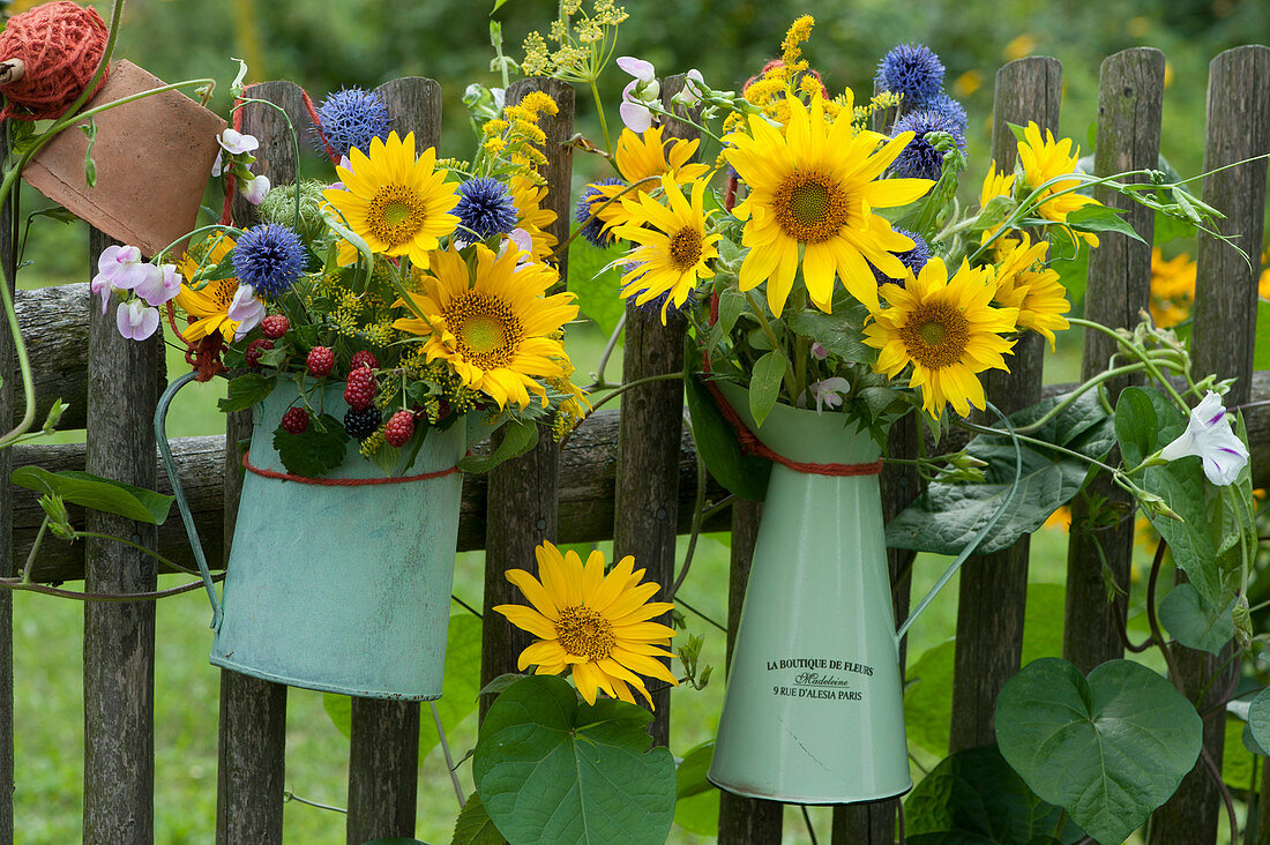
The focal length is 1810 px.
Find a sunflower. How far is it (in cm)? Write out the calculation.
Position in the image: (817, 206)
Opposite edges: (792, 99), (828, 311)
Size in the image = sqrt((828 - 792)^2 + (311 - 99)^2) = 215 px
True size ≈ 13.3 cm
Depth = focal length * true size / size in the image = 1810 * 13.3 / 215 = 112.0 cm
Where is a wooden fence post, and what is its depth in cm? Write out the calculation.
Position in the image: (391, 718)
Opposite edges: (379, 832), (417, 76)
Size in the image = sqrt((417 - 379)^2 + (832 - 76)^2) = 757 px
True size ≈ 57.2 cm
Depth = focal length * true size / size in the image = 1810 * 57.2 / 757 = 136.8 cm
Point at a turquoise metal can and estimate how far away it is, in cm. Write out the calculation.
Position in the image: (814, 632)
Opposite edges: (814, 411), (814, 804)
Size in the image = 804 - 411 = 393 px
True size ≈ 27.9 cm
Depth = focal length * true size / size in the image = 1810 * 27.9 / 393 = 128.5 cm
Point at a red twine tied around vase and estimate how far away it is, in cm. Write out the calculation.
Position in the image: (344, 480)
Opposite edges: (243, 465), (461, 470)
Size in the image = sqrt((461 - 243)^2 + (470 - 465)^2) = 218 px
True size ≈ 14.4 cm
Depth = focal length * true size / size in the image = 1810 * 14.4 / 218 = 119.6 cm
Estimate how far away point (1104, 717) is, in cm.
134.9
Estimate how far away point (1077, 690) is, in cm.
135.7
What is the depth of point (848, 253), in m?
1.124
